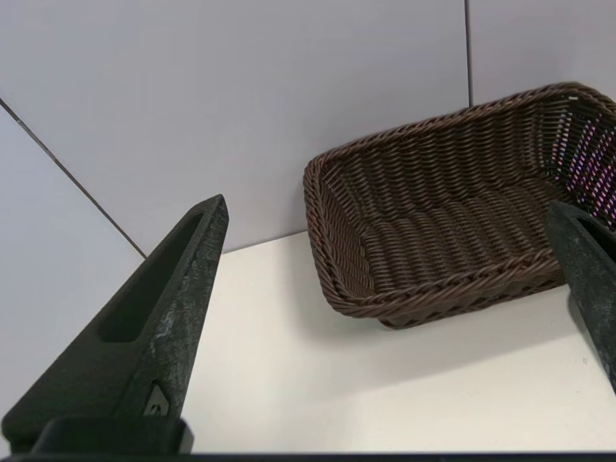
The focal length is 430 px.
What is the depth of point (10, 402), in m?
0.299
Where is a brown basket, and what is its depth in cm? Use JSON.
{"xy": [430, 193], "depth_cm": 47.4}
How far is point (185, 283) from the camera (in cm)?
8.8
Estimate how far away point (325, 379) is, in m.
0.387
